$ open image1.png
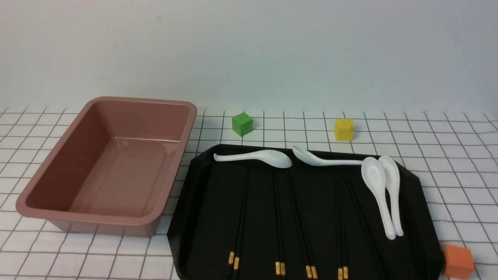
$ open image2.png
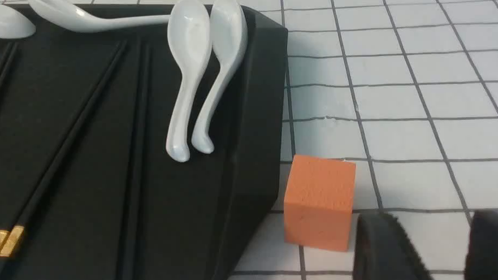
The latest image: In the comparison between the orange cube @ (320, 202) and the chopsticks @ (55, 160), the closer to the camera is the orange cube.
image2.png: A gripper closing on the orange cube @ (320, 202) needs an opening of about 36 millimeters.
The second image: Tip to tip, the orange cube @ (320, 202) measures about 51 millimeters.
